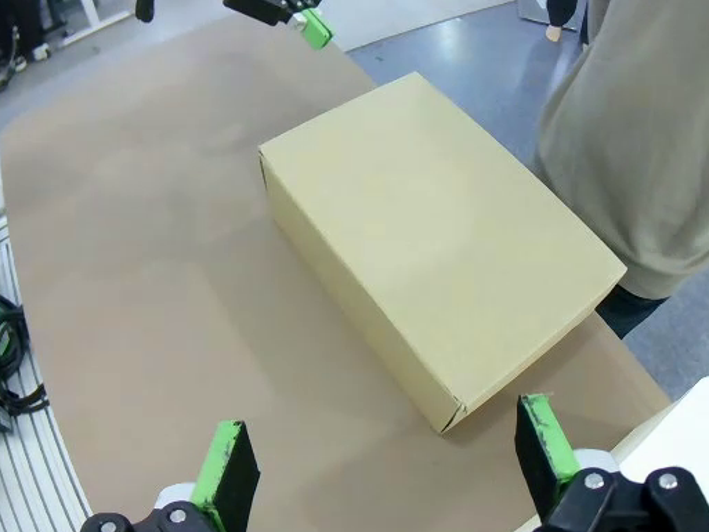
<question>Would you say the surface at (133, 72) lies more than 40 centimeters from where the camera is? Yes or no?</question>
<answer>yes</answer>
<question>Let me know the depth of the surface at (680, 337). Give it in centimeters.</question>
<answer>Roughly 123 centimeters from the viewpoint.</answer>
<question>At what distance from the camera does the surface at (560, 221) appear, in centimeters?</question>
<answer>Roughly 41 centimeters.</answer>
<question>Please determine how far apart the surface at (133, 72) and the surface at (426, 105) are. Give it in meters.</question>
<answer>Close to 0.60 meters.</answer>
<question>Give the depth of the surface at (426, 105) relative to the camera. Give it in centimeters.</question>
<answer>Somewhere near 50 centimeters.</answer>
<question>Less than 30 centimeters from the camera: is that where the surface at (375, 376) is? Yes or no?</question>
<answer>no</answer>
